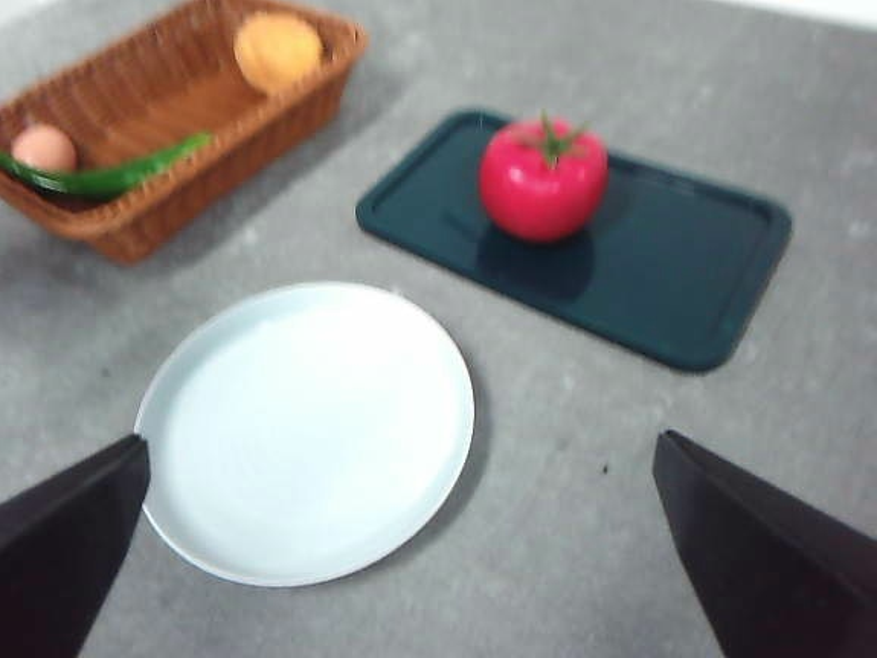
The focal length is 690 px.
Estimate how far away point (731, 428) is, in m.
0.368
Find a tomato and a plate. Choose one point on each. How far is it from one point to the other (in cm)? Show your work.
Tomato: pixel (545, 180), depth ~ 42.0 cm
Plate: pixel (304, 428), depth ~ 38.4 cm
Difference across the image ~ 20.2 cm
Depth difference = 42.0 - 38.4 = 3.6 cm
Straight-line distance = sqrt(difference across the image**2 + depth difference**2) = sqrt(20.2**2 + 3.6**2) = 20.5 cm
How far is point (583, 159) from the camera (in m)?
0.426
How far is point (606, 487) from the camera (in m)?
0.351
